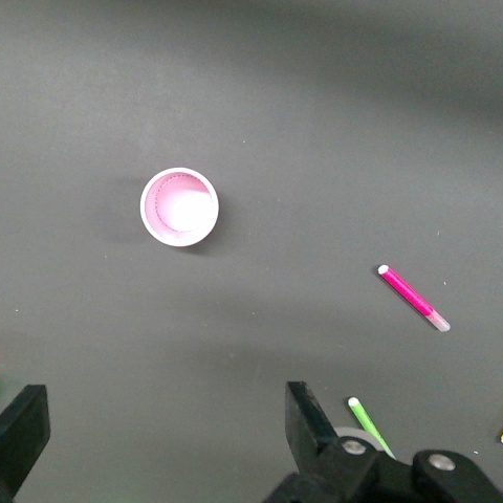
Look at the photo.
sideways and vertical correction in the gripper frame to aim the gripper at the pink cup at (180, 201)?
Left by 0.8 cm; up by 10.1 cm.

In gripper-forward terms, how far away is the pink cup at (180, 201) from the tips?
39.7 cm.

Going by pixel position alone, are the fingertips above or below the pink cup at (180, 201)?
Below.

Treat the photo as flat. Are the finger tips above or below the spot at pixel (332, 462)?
Above.

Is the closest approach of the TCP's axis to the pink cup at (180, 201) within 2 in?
no

